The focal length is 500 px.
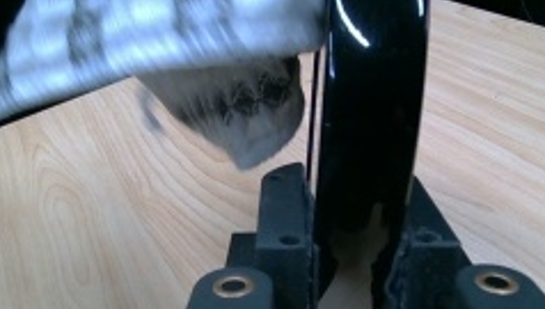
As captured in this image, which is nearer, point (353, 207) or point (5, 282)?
point (353, 207)

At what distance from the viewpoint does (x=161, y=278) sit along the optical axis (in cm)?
30.1

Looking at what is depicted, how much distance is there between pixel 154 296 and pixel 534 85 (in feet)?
1.104

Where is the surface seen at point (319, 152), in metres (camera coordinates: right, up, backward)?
(0.007, 0.000, -0.072)

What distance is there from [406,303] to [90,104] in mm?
485

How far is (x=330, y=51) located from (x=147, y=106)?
436 mm

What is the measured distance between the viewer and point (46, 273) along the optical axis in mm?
321

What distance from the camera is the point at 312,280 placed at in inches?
3.02

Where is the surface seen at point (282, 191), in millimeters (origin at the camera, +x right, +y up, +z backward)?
(2, -7, -95)

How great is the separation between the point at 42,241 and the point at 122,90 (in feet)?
0.711

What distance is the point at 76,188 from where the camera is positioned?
1.288 feet

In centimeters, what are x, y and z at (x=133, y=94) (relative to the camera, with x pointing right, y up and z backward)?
(-13.9, 6.0, -51.1)

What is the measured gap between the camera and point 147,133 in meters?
0.444

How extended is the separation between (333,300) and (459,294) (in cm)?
2.1

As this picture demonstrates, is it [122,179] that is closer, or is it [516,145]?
[516,145]

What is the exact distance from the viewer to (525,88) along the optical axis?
402mm

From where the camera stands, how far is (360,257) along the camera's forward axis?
0.253ft

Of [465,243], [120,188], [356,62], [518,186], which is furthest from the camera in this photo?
[120,188]

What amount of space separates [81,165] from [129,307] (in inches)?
6.71

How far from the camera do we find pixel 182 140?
0.424m

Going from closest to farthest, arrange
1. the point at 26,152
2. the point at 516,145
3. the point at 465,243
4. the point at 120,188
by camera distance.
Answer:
the point at 465,243, the point at 516,145, the point at 120,188, the point at 26,152

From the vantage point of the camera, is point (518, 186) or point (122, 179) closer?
point (518, 186)

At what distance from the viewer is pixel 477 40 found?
1.596ft
